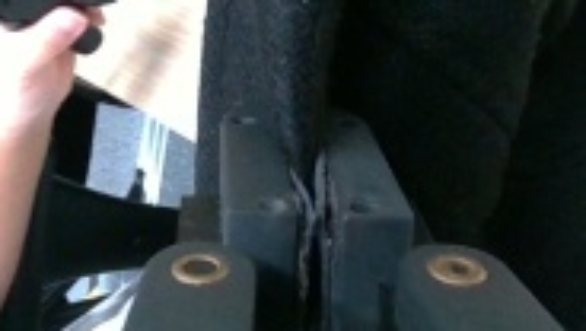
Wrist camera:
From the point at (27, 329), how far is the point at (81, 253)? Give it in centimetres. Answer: 7.5 cm or so.
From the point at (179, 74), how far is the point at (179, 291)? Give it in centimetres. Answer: 40.8 cm or so.
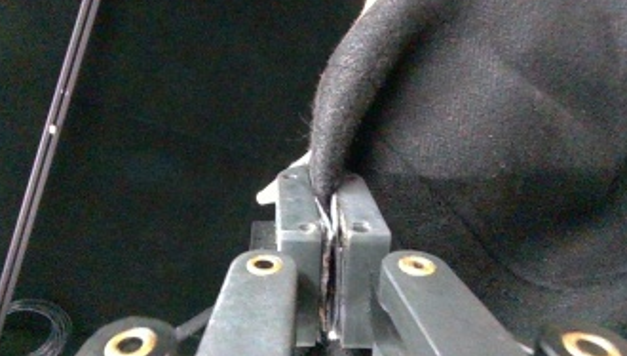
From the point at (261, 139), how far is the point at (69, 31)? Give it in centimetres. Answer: 62.9 cm or so.
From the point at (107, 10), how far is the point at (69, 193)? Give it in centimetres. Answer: 52.2 cm or so.
